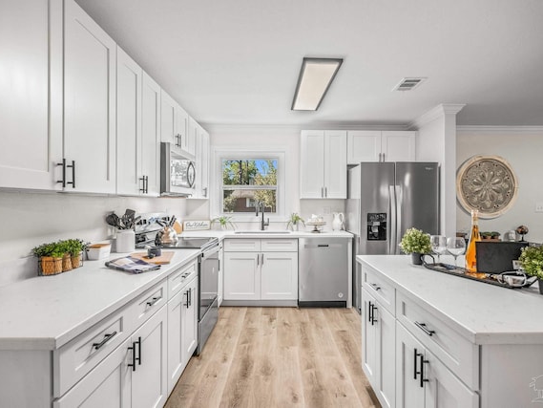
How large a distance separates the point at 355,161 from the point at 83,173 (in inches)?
131

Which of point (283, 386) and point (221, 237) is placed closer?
point (283, 386)

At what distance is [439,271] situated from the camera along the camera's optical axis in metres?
1.60

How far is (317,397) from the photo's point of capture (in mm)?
1958

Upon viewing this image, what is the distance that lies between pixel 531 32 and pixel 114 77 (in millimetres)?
2696

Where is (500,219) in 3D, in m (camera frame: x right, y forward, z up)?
(3.45, 4.36, -0.23)

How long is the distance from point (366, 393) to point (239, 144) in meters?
3.38

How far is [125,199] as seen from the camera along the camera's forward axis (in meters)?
2.67

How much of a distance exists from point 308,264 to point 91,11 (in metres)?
3.07

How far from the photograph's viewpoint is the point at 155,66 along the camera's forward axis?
97.4 inches

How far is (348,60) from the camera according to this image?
233 cm

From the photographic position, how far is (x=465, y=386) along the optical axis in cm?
94

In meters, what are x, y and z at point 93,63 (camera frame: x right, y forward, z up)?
(-0.94, 1.57, 0.74)

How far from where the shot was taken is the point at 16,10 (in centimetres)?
112

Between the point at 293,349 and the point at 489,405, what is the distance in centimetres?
190

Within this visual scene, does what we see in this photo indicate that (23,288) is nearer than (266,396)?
Yes

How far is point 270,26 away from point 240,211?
2877 millimetres

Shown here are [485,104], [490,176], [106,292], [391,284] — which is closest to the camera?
[106,292]

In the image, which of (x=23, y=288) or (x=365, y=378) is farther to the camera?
(x=365, y=378)

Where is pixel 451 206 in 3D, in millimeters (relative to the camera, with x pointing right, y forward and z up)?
(2142, 3450, -34)

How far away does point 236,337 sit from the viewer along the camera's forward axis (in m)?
2.84

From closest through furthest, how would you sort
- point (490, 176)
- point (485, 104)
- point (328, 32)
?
point (328, 32) < point (485, 104) < point (490, 176)

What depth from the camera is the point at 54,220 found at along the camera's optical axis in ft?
5.94
